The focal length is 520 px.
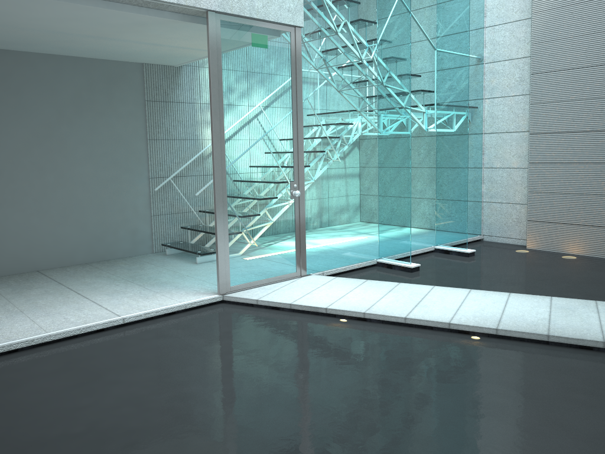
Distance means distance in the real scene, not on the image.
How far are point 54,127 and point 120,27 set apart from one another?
4.94 ft

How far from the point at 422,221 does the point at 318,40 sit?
7.26 ft

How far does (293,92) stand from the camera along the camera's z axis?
13.9 ft

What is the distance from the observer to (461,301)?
359 centimetres

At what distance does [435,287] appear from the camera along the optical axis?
396cm

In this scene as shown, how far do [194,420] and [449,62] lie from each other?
4431 millimetres

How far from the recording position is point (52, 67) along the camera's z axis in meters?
4.87

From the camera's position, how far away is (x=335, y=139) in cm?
458

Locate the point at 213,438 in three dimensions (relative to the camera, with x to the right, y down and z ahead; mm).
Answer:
(-346, 894, 2040)

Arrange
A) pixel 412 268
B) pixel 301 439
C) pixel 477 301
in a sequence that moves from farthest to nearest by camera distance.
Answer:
1. pixel 412 268
2. pixel 477 301
3. pixel 301 439

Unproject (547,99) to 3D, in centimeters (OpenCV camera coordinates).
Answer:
(254, -113, 541)

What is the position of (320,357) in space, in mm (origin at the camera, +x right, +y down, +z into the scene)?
(97, 800, 2823)

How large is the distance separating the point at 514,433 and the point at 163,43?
12.9 ft

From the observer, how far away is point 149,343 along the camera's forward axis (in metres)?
3.10

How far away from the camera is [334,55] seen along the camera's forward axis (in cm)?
451

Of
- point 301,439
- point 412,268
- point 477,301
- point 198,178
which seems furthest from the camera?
point 198,178

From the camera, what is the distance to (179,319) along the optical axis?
3.53 meters

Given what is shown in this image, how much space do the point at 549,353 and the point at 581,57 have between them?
355cm

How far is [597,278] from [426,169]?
1.89 m

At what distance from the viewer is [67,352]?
2975 mm

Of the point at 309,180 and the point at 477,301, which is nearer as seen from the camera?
the point at 477,301

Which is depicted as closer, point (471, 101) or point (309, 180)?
point (309, 180)
